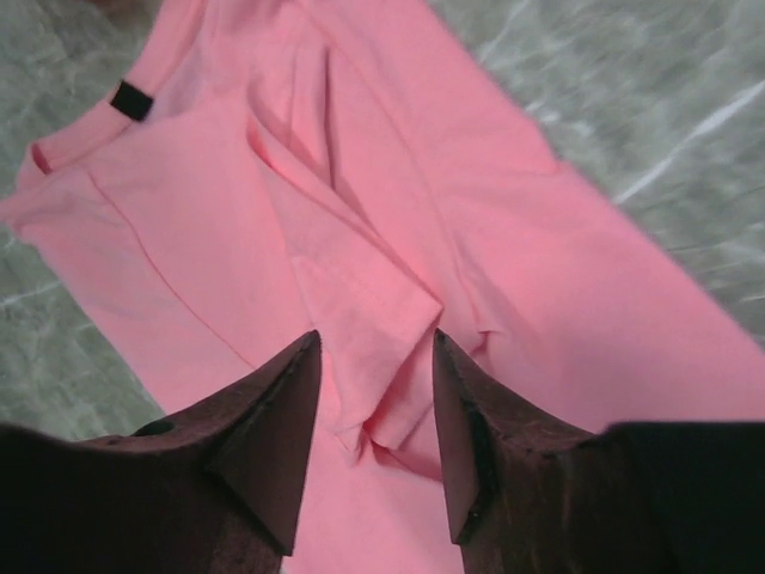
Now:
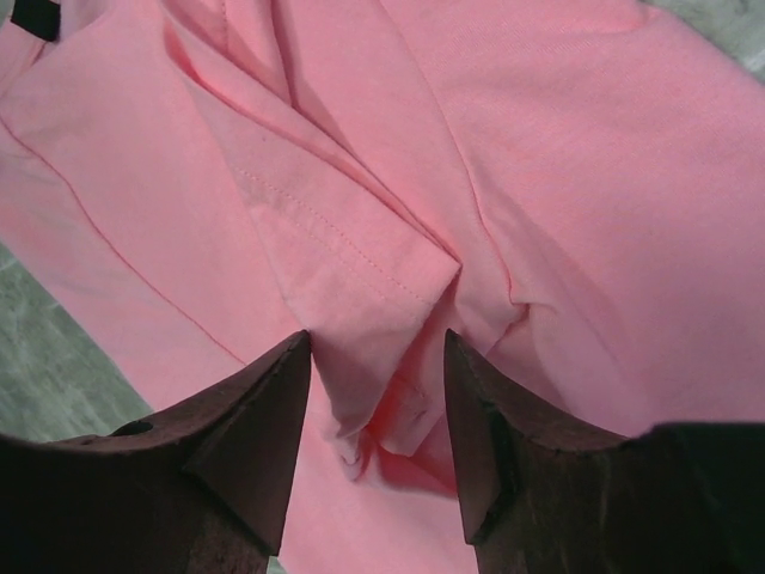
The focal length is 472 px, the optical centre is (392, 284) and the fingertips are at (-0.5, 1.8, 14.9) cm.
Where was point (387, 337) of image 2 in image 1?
[387, 355]
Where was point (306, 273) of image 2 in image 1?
[330, 306]
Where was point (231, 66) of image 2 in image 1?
[296, 160]
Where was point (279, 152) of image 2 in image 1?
[323, 221]
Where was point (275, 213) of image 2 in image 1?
[311, 262]
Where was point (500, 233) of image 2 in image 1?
[471, 286]
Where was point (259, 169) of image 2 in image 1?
[307, 231]
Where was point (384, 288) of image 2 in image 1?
[388, 320]
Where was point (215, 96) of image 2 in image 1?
[284, 179]
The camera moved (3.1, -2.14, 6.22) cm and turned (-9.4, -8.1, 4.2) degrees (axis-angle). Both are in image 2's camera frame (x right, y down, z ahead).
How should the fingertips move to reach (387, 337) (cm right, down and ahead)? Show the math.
Same point in image 1: (387, 355)
Lens distortion: small
Corrected for the turn = (387, 355) rotated by (9.4, 8.1, -4.2) degrees = (456, 275)
Parallax in x = 456 - 387 = 69 px
Pixels from centre = 456 - 392 = 64 px
Depth = (focal length × move right - pixels from centre × move ahead) / parallax = (472 × 3.1 - 64 × 6.22) / 69 = (1463.2 - 398.08) / 69 = 1065.12 / 69 = 15.4 cm
Right of the camera = (x - centre x) × depth / focal length = (387 - 392) × 15.4 / 472 = -0.2 cm
Down from the camera = (y - centre y) × depth / focal length = (337 - 284) × 15.4 / 472 = 1.7 cm
From the fingertips = (right, down, depth) - fingertips = (-0.2, 1.7, 15.4) - (-0.5, 1.8, 14.9) = (0.3, -0.1, 0.5) cm
Is that point where the fingertips would close? yes
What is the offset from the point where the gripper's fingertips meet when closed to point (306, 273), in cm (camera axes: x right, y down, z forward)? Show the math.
Same point in image 1: (330, 306)
Lens distortion: small
Corrected for the turn = (330, 306) rotated by (9.4, 8.1, -4.2) degrees = (396, 230)
Parallax in x = 396 - 306 = 90 px
Pixels from centre = 396 - 392 = 4 px
Depth = (focal length × move right - pixels from centre × move ahead) / parallax = (472 × 3.1 - 4 × 6.22) / 90 = (1463.2 - 24.88) / 90 = 1438.32 / 90 = 16.0 cm
Right of the camera = (x - centre x) × depth / focal length = (306 - 392) × 16.0 / 472 = -2.9 cm
Down from the camera = (y - centre y) × depth / focal length = (273 - 284) × 16.0 / 472 = -0.4 cm
From the fingertips = (right, down, depth) - fingertips = (-2.9, -0.4, 16.0) - (-0.5, 1.8, 14.9) = (-2.4, -2.2, 1.1) cm
Is that point where the fingertips would close? no
